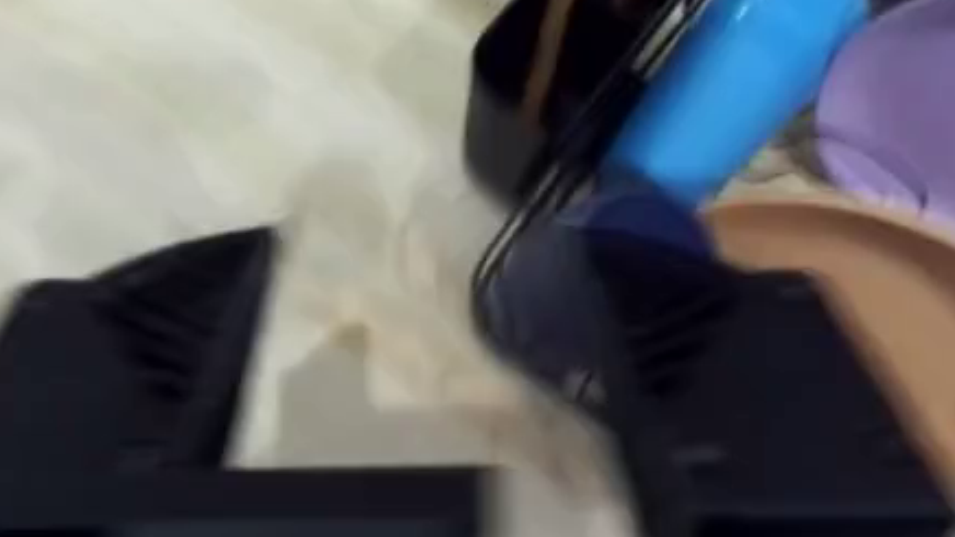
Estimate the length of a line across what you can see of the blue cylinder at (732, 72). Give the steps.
Physical size ≈ 6.7 cm
Opposite edges: (681, 38), (794, 115)
Apparent size = sqrt((794 - 681)^2 + (115 - 38)^2) = 137 px
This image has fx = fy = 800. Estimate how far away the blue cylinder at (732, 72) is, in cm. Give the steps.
Distance from the camera = focal length * physical size / apparent size = 800 * 6.7 / 137 = 39.1 cm
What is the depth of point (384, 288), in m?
0.426
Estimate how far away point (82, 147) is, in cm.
43.0
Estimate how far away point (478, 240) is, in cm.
43.9
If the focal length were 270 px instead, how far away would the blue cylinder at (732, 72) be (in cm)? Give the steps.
Distance from the camera = focal length * physical size / apparent size = 270 * 6.7 / 137 = 13.2 cm
